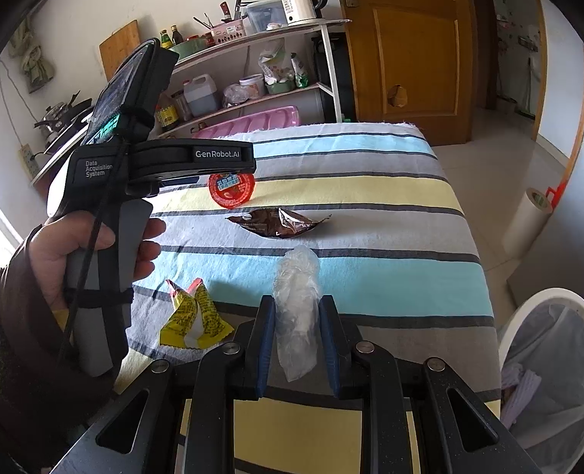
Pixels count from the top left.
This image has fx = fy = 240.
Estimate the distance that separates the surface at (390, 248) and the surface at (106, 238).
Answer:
18.3 cm
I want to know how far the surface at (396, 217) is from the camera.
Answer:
18.2 cm
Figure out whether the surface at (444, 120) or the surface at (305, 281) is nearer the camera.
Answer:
the surface at (305, 281)
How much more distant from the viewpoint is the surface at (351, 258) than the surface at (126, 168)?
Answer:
7.1 cm
